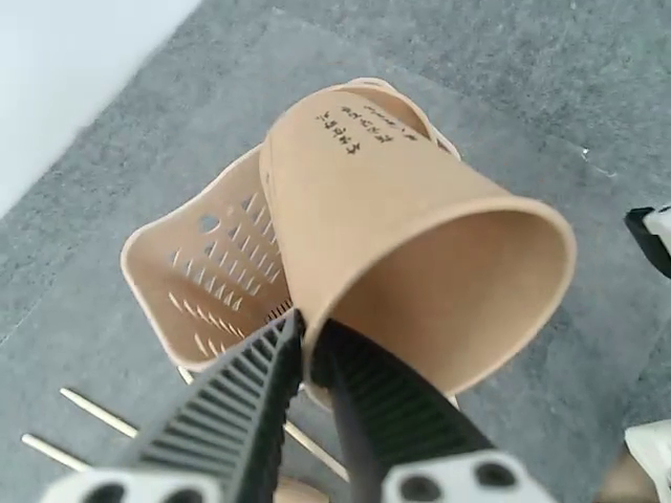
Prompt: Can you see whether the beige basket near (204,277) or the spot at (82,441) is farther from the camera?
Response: the spot at (82,441)

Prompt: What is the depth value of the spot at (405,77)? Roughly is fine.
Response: about 421 millimeters

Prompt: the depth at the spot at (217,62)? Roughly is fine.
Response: about 472 millimeters

